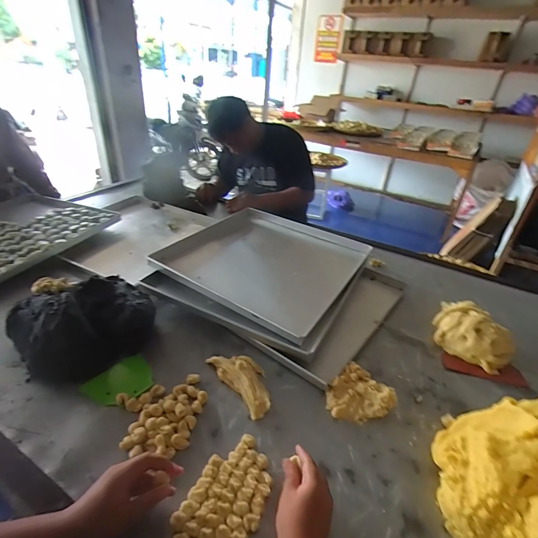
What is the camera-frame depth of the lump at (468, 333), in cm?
81.1
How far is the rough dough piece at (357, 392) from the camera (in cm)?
64.7
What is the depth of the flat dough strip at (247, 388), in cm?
68.1
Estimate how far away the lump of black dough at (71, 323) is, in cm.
71.6
